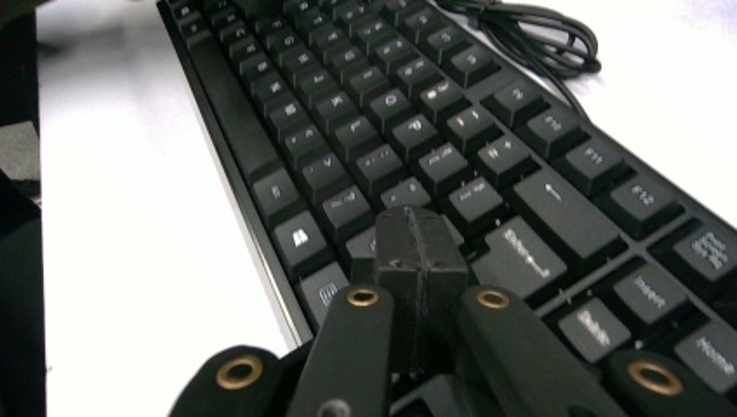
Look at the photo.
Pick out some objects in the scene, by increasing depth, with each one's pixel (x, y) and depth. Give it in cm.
- black keyboard: [322, 117]; 16.1 cm
- black coiled cable: [553, 46]; 17.9 cm

